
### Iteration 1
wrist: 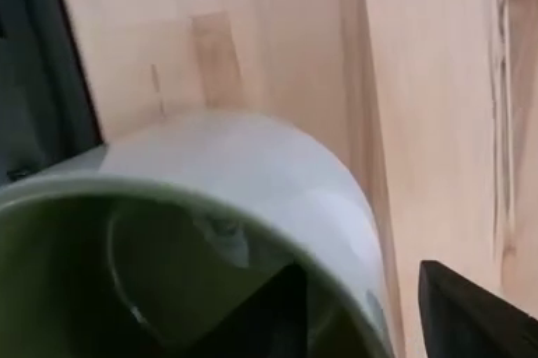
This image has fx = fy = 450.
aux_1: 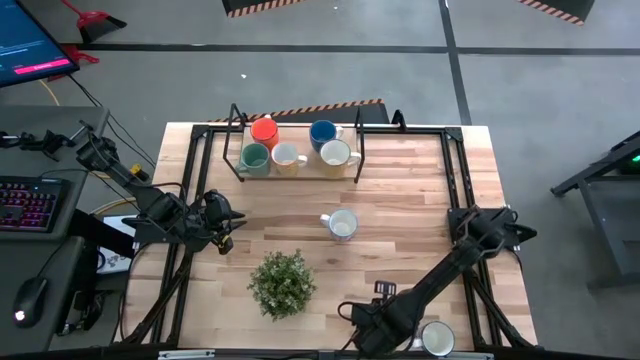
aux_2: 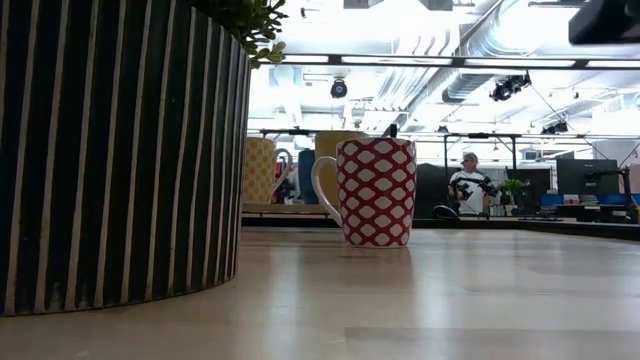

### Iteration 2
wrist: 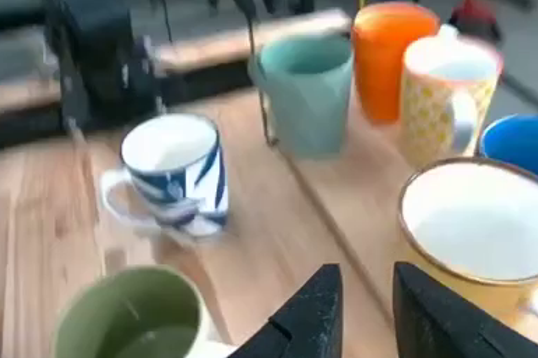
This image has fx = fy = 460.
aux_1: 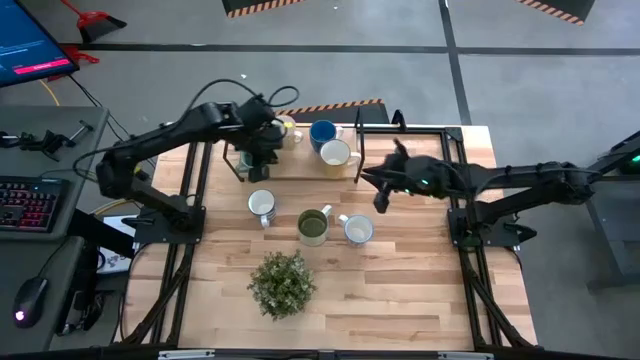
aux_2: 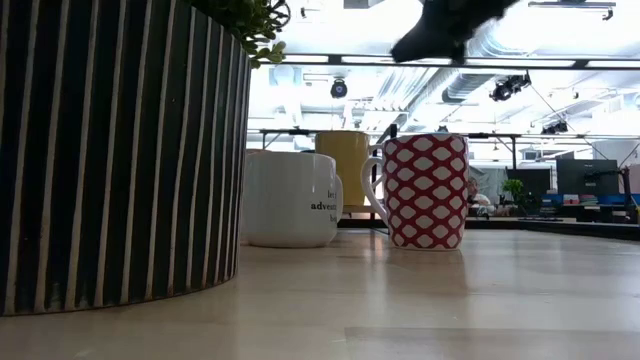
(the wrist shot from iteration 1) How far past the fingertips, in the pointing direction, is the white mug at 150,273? Counting only the direction the gripper points, the white mug at 150,273 is ahead of the jaw tips by 4.6 centimeters.
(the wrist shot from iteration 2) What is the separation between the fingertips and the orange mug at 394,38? The distance separating the orange mug at 394,38 from the fingertips is 39.7 centimeters.
